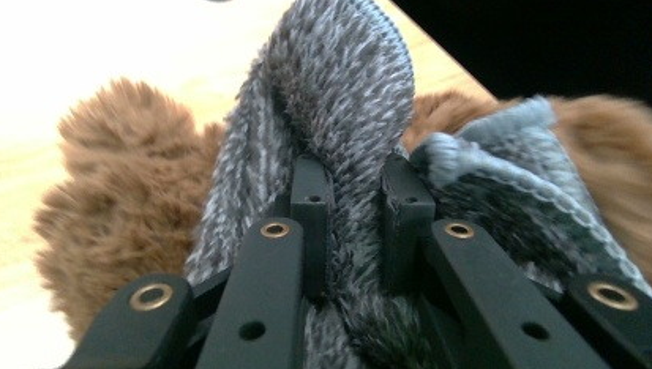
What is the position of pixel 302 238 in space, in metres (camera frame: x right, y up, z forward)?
(-0.005, -0.012, 0.075)

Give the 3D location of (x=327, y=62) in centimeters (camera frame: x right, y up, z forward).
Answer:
(0.0, 3.5, 9.7)

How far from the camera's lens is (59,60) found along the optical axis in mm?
240

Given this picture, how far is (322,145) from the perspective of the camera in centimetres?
10.1

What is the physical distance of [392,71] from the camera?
96 millimetres

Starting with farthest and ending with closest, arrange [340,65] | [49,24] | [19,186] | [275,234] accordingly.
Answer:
1. [49,24]
2. [19,186]
3. [340,65]
4. [275,234]

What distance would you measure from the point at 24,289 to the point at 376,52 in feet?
0.639

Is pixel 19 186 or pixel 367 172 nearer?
pixel 367 172

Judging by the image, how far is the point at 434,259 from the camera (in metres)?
0.073

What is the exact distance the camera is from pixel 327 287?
0.093 metres

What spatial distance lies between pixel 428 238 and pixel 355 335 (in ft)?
0.113

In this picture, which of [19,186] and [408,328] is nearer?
[408,328]

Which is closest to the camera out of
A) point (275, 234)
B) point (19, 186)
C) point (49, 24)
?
point (275, 234)

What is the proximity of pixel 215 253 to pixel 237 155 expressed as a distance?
0.032 meters

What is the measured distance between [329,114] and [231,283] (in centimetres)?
5.6

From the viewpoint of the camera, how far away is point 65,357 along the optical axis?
157mm

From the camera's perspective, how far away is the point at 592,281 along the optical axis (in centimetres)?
6.2

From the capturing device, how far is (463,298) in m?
0.060

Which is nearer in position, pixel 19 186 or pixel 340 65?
pixel 340 65

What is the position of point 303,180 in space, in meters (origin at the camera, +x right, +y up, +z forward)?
(-0.006, 0.001, 0.093)

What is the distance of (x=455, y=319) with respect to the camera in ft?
0.233

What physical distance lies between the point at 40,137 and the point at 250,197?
181 mm
